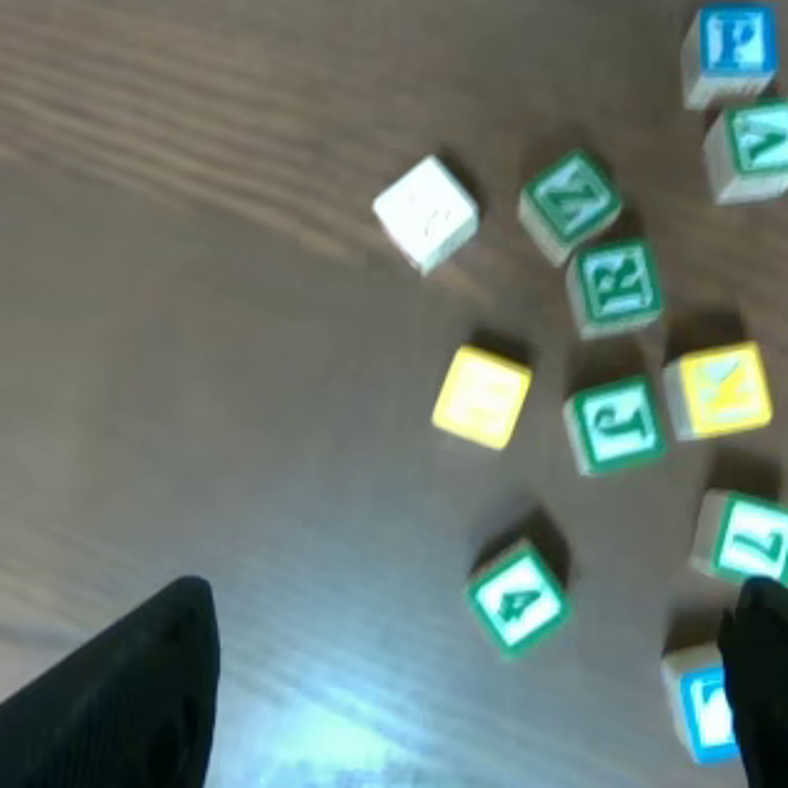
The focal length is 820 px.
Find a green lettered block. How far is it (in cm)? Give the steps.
Pixel: (614, 421)
Endpoints: (572, 438), (657, 415)
Span in pixels = √((657 − 572)² + (438 − 415)²) = 88 px
Real span ≈ 3.3 cm
Distance = focal length × real span / span in pixels = 820 × 3.3 / 88 = 30.8 cm
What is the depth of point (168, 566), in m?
0.330
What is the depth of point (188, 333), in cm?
34.4
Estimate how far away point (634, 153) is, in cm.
35.2
